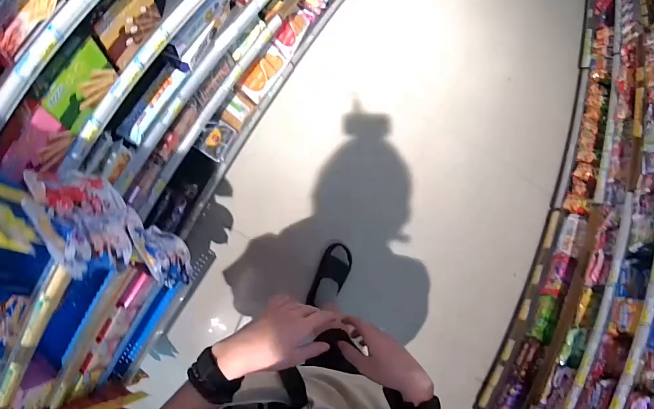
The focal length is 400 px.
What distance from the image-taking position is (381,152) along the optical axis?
1605mm

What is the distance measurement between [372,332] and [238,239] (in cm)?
105.2

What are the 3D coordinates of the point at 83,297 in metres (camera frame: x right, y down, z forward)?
(-0.474, 0.179, 0.660)

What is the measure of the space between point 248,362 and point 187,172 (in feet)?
3.455

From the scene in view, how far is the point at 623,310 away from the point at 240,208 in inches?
55.39

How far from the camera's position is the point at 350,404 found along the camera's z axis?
53.0 cm

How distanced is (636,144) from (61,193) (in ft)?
5.963

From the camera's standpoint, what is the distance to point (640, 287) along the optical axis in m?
0.973

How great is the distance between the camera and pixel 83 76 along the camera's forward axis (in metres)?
0.597

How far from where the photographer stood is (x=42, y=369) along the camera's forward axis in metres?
0.614

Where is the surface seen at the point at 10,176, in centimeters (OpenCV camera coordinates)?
(-55.0, -5.1, 53.5)

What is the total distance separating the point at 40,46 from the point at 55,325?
514 mm

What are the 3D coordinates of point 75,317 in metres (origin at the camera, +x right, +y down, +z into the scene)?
(-0.492, 0.218, 0.649)

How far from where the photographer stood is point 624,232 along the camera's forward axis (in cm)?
110.6

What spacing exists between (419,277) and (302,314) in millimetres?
1114

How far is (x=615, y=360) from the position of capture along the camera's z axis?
0.890 meters

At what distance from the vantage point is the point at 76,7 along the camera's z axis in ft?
1.575

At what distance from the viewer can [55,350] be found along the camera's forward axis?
62.1 cm
